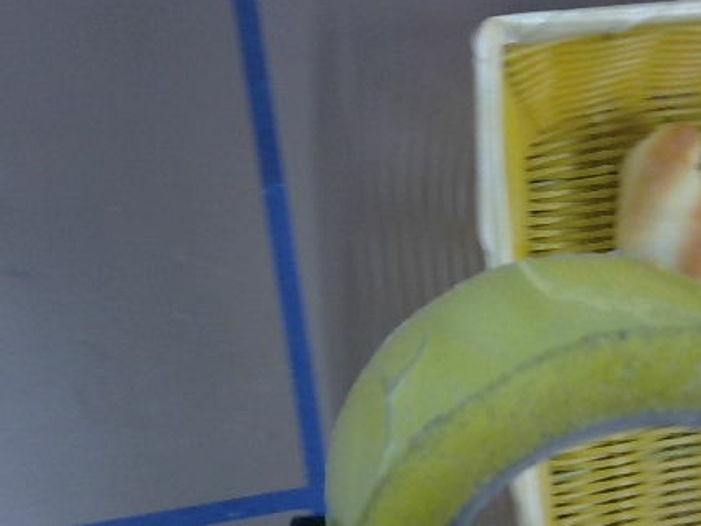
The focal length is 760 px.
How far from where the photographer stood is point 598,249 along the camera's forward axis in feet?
1.108

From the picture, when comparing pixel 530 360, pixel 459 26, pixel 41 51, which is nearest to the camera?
pixel 530 360

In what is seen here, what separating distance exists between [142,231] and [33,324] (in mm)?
58

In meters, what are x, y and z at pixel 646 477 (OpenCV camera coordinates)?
(0.136, 0.099, 0.354)

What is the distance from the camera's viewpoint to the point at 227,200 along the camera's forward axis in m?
0.311

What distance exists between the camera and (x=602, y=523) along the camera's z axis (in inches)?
13.87

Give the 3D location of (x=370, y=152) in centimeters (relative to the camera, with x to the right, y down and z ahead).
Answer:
(0.8, -4.6, 32.1)

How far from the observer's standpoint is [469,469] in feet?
0.387

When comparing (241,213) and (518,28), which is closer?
(518,28)

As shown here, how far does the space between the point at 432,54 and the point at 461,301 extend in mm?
204

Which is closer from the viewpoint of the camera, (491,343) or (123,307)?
(491,343)

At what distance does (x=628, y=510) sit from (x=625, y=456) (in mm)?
26

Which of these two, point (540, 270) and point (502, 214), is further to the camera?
point (502, 214)

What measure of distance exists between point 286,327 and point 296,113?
3.51 inches

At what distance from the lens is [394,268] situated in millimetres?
328

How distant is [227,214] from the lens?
312mm

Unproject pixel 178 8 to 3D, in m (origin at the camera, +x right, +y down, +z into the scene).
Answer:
(-0.068, -0.100, 0.300)

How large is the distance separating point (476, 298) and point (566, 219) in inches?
8.32

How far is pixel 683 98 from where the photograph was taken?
340 mm

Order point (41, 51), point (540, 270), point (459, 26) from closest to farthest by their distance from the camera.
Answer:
point (540, 270)
point (41, 51)
point (459, 26)

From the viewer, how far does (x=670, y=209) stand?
309 mm

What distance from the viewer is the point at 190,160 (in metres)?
0.307
